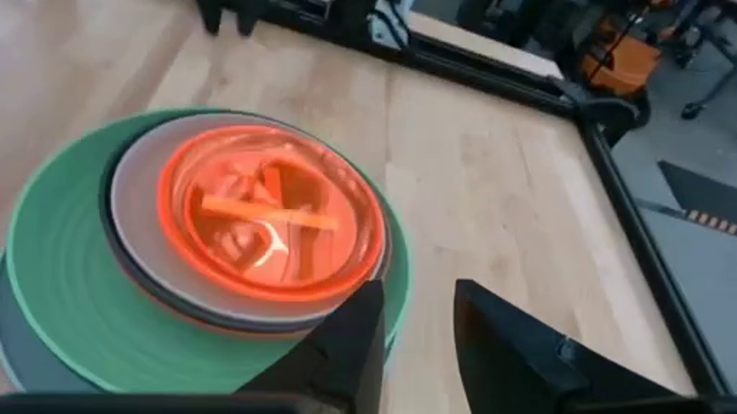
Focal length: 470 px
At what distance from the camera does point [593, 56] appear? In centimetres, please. It's 281.7 centimetres away.
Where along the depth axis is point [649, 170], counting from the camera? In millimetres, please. Point [649, 170] sits about 2587 millimetres away.
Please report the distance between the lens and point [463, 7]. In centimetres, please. That's 290.5 centimetres.
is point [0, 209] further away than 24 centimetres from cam Yep.
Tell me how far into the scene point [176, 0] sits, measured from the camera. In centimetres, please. It's about 55.8 centimetres away.
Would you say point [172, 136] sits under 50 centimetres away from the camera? Yep.
